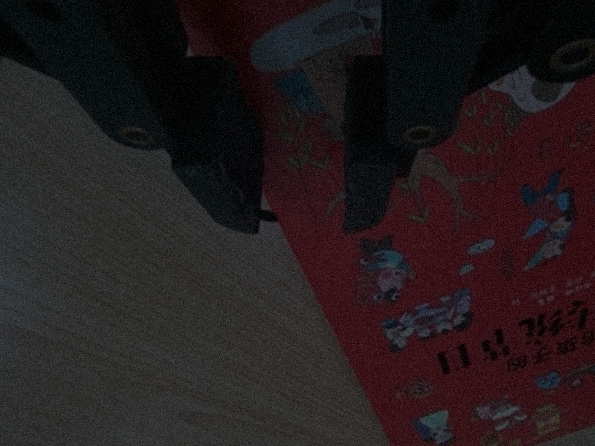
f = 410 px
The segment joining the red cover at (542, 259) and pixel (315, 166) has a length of 9 cm.
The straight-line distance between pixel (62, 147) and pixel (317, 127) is 7 cm.
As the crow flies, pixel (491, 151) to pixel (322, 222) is 6 cm.
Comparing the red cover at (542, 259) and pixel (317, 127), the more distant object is the red cover at (542, 259).
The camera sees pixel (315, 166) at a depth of 12 cm.
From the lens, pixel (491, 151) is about 12 cm away.
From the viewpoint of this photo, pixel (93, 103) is 6 cm away.
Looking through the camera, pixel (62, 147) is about 12 cm away.
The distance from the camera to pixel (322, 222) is 13 cm.
